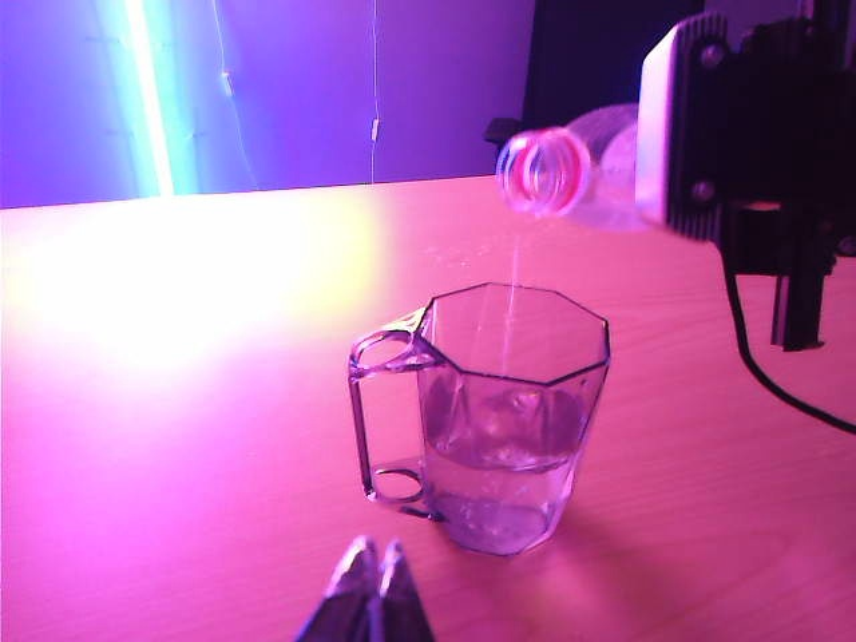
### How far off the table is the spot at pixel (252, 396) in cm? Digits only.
0.0

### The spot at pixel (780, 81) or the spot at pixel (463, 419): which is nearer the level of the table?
spot at pixel (463, 419)

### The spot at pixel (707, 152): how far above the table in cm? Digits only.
17.5

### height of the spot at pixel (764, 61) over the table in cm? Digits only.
20.3

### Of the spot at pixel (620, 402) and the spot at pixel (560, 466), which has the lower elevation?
spot at pixel (620, 402)

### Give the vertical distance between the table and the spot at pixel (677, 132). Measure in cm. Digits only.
18.0

